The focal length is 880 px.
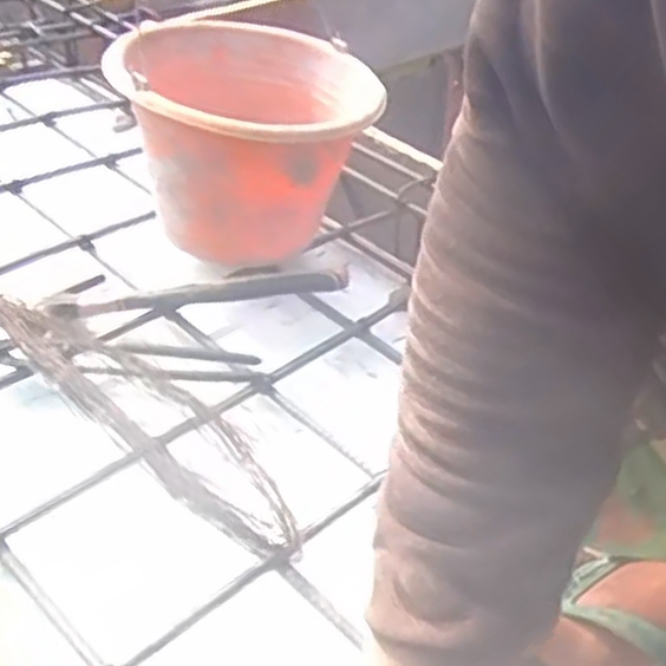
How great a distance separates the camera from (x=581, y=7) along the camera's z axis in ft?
0.886

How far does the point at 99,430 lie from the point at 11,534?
0.094 metres

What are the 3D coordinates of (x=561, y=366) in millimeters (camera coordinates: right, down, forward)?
(88, 13, 331)

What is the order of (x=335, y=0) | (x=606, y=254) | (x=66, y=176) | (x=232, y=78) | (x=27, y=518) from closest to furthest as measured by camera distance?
(x=606, y=254)
(x=27, y=518)
(x=232, y=78)
(x=66, y=176)
(x=335, y=0)

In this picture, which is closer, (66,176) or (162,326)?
(162,326)

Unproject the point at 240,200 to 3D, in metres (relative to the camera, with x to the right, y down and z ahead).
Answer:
(-0.084, -0.122, 0.813)

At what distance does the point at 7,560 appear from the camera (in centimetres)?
61.8

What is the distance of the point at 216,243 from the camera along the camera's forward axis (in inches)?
33.46

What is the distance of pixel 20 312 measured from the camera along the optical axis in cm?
74.4

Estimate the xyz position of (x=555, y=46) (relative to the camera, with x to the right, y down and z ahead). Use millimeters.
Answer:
(74, -95, 281)

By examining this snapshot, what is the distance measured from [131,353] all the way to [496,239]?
484 mm

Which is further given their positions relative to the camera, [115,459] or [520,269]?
[115,459]

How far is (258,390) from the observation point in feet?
2.435

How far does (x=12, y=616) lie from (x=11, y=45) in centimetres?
94.2

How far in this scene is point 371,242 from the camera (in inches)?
38.78

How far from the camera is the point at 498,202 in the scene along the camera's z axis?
1.044ft

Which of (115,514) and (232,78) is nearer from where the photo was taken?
(115,514)

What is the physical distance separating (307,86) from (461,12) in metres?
1.137

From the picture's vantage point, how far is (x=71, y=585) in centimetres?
61.0

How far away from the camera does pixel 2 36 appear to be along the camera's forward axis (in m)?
1.297

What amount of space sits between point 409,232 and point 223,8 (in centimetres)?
65.8

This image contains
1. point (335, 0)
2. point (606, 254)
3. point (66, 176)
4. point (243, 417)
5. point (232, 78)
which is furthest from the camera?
point (335, 0)

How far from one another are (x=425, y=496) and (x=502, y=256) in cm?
10.4
